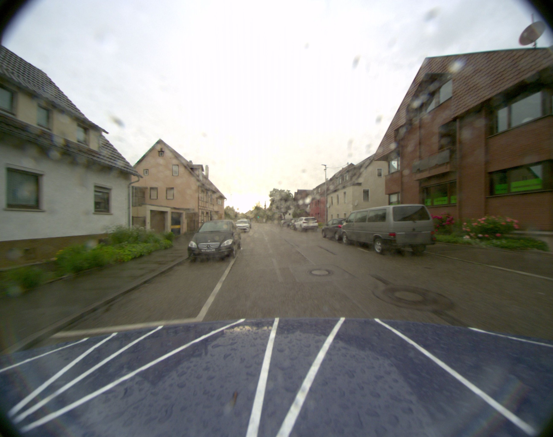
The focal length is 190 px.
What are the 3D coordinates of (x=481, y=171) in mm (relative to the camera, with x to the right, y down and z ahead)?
(9785, -2332, 9307)

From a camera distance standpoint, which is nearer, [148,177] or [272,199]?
[148,177]

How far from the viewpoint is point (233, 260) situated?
770 cm

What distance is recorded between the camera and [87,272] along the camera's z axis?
5634mm

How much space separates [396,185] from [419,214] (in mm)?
9074

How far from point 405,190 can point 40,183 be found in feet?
63.5

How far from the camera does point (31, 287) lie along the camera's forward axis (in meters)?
4.29

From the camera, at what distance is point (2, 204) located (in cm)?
595

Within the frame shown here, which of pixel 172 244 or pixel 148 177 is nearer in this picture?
pixel 172 244

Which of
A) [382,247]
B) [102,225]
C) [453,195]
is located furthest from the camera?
[453,195]

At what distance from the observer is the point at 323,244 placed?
39.2 ft

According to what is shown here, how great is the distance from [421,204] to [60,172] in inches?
735

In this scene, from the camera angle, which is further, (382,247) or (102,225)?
(102,225)

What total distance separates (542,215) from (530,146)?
8.86ft

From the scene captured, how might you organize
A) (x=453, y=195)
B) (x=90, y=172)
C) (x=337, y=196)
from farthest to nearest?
(x=337, y=196), (x=453, y=195), (x=90, y=172)

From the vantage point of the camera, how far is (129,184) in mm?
11198

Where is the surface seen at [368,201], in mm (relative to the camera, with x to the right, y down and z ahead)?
(10680, -2239, 22759)

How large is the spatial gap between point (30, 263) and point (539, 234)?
1834cm

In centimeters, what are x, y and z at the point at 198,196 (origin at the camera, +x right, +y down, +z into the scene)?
(-938, -287, 2293)

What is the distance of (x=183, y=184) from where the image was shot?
22.8 metres

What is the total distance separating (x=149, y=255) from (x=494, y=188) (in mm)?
15838

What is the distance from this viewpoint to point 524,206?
7.79 m

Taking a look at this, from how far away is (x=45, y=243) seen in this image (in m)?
7.03
